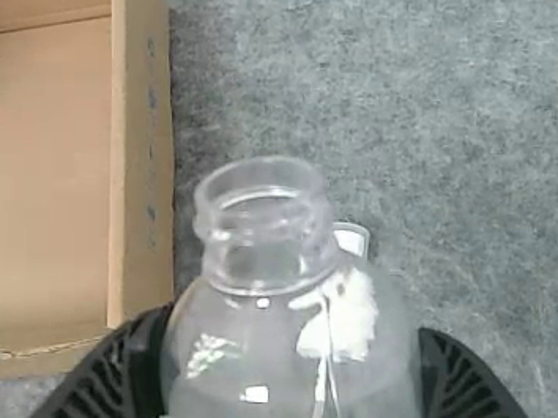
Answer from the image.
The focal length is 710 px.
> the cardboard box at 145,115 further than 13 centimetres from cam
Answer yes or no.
Yes.
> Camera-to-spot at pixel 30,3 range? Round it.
33 centimetres.
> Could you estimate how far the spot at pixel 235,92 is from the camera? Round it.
31 centimetres.
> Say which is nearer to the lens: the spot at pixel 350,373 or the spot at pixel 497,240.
The spot at pixel 350,373.
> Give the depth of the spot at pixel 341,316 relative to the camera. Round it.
12 centimetres.
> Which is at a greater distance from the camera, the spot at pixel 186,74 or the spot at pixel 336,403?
The spot at pixel 186,74.
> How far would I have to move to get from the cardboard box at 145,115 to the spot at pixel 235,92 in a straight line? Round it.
5 centimetres.
